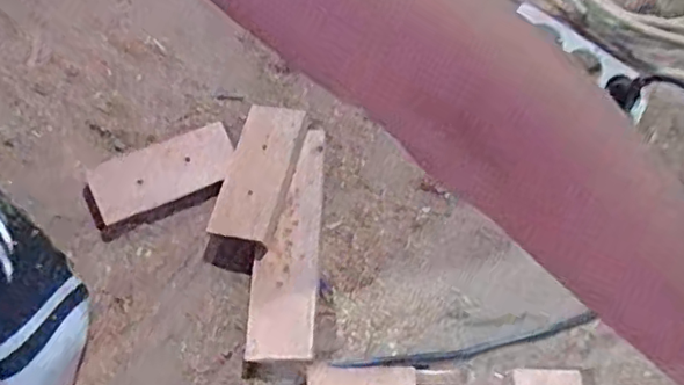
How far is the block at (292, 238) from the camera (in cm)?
56.1
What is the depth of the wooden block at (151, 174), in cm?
58.2
